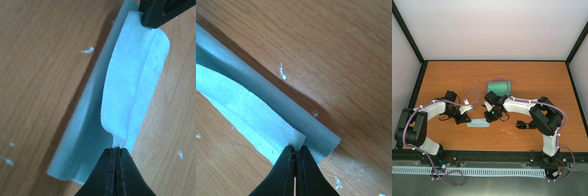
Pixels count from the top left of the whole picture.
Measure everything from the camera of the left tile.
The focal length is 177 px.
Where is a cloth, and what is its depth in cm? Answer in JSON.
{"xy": [128, 89], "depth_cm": 12.6}
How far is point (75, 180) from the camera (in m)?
0.114
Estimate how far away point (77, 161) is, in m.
0.114
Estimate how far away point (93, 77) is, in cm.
12.6
